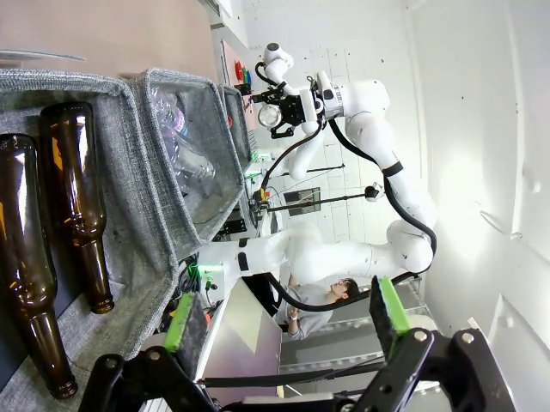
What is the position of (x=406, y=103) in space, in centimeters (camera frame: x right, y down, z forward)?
(150.0, -122.5, 319.8)

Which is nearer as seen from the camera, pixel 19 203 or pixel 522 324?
pixel 19 203

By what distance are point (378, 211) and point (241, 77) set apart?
2.217 m

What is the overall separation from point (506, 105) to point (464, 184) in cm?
96.7

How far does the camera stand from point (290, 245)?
882 millimetres

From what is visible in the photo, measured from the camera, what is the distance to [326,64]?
312.1cm

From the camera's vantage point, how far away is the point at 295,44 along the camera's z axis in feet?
10.053

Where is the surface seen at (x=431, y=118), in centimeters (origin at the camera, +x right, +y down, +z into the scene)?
(170.8, -101.3, 300.8)

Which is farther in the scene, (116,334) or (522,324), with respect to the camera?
(522,324)

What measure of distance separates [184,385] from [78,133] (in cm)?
21.1

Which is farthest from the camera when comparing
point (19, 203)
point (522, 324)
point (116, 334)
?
point (522, 324)

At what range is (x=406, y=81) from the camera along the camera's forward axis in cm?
311.9

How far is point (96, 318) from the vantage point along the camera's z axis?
0.262 m

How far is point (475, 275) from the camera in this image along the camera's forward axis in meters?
2.549

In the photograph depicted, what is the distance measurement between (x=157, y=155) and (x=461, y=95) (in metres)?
2.973

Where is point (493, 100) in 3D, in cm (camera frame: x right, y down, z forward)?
(177.0, -89.2, 197.7)

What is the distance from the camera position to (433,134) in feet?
9.996

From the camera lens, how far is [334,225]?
3575mm

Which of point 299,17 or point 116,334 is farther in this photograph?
point 299,17

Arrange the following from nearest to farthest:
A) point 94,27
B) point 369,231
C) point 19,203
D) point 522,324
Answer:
point 19,203
point 94,27
point 522,324
point 369,231

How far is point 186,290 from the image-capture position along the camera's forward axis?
2.631 ft

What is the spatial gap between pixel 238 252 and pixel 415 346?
832 millimetres

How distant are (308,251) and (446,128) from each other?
272.8cm
